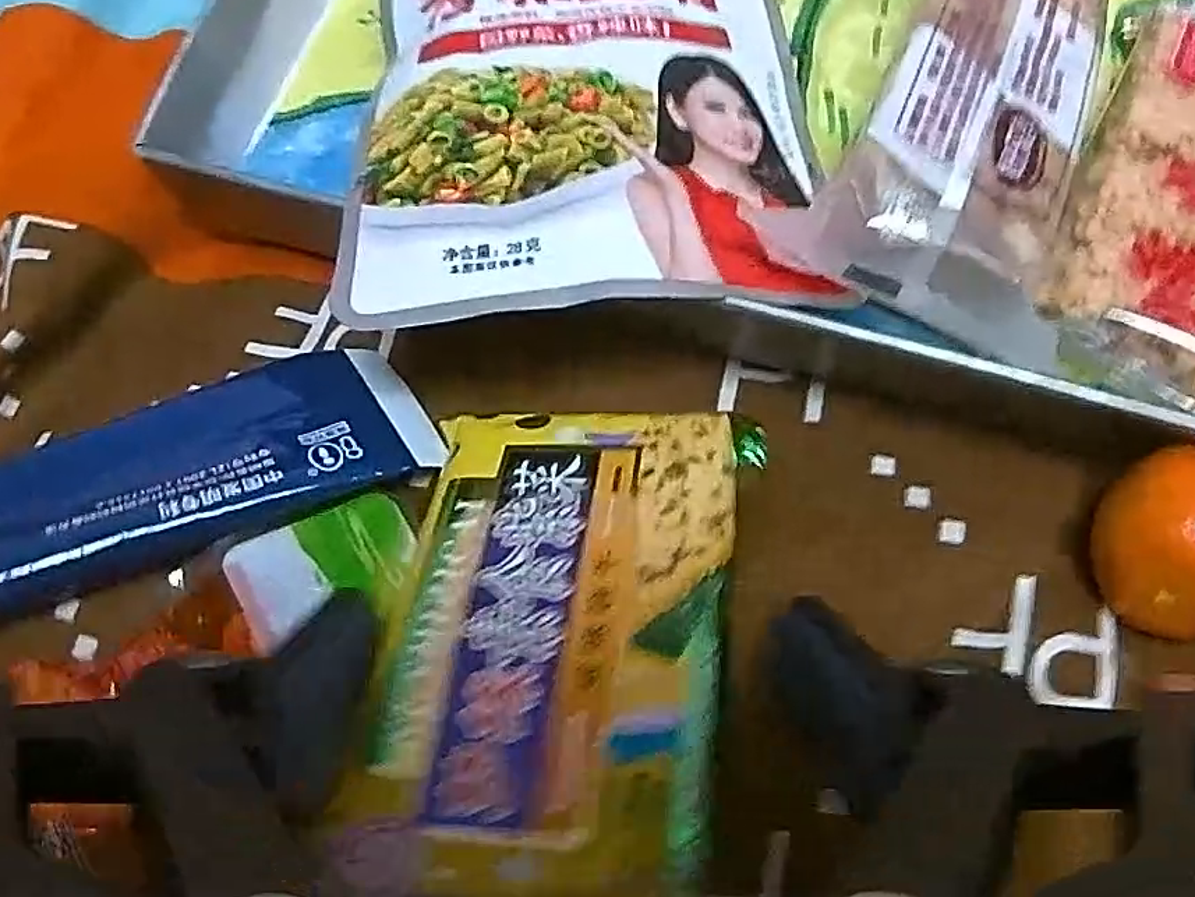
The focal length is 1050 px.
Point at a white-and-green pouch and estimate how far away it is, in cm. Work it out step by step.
Position in the image: (566, 92)
Endpoints: (374, 107), (796, 84)
Apparent size = √((796 − 374)² + (107 − 84)²) = 423 px
True size ≈ 9.1 cm
Depth = focal length × true size / apparent size = 1050 × 9.1 / 423 = 22.6 cm
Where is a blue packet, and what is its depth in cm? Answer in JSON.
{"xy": [120, 508], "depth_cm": 17.9}
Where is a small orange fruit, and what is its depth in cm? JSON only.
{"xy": [1184, 541], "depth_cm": 14.8}
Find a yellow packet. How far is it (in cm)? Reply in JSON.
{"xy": [566, 636], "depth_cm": 15.1}
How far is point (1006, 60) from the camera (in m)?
0.18
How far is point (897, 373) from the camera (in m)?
0.18
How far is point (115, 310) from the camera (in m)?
0.23
